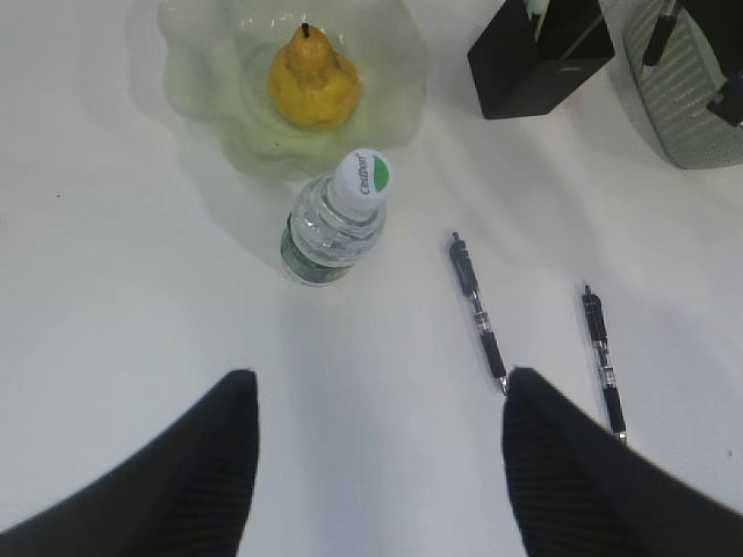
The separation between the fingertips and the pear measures 36.9 cm.
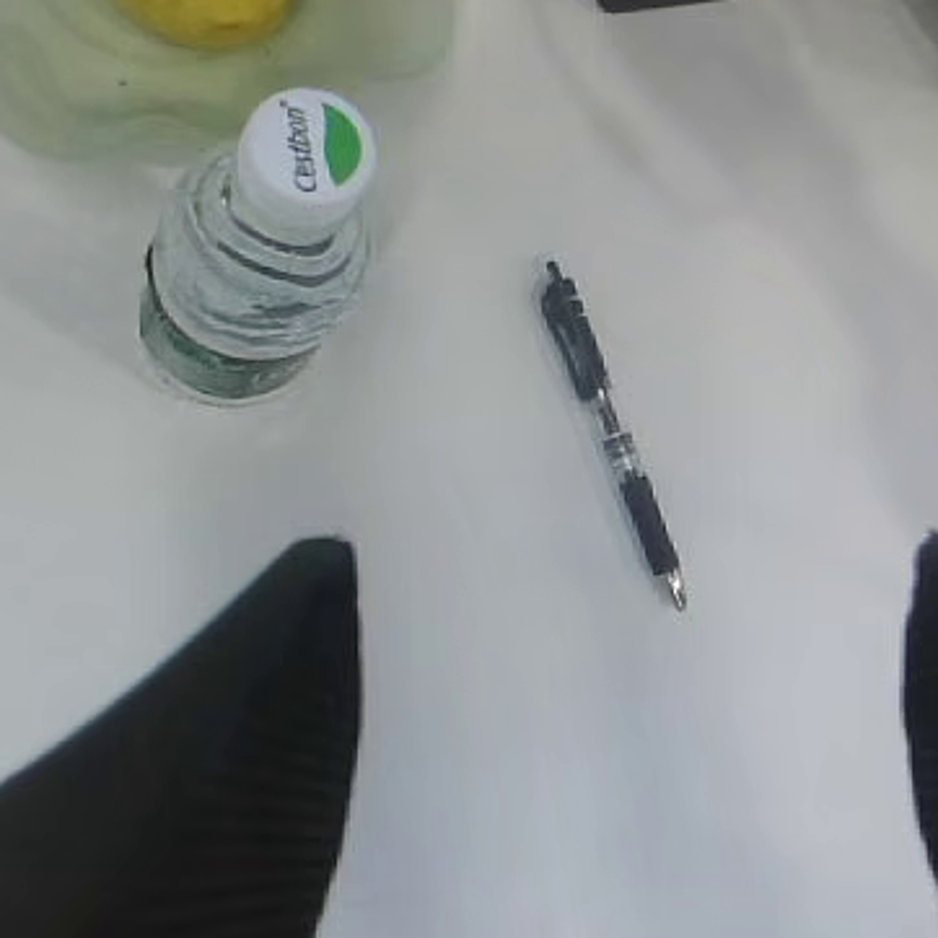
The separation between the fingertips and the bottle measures 23.6 cm.
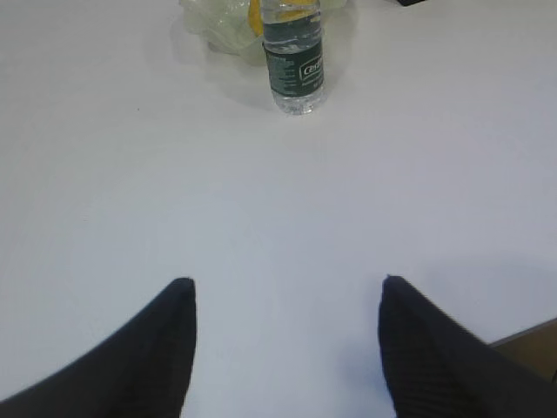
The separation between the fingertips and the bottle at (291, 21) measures 33.9 cm.
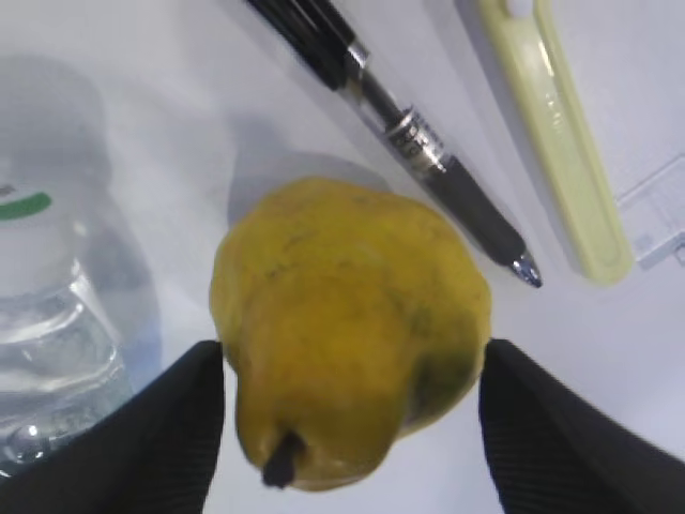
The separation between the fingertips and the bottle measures 7.7 cm.
